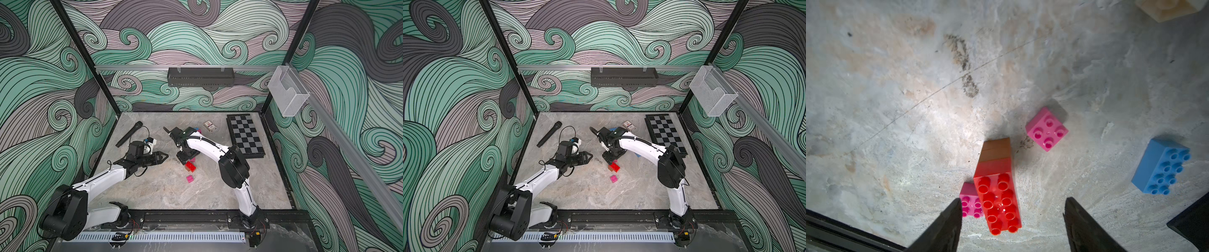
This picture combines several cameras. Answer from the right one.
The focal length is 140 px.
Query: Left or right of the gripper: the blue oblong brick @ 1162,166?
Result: My answer: right.
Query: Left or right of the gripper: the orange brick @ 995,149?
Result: My answer: left.
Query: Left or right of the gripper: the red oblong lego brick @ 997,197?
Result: My answer: left.
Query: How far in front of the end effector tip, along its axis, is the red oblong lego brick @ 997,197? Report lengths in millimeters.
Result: 20 mm.
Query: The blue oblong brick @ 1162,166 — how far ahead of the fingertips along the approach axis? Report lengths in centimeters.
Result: Roughly 6.6 cm ahead of the tips.
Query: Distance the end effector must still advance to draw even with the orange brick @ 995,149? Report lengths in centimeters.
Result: 5.9 cm forward.
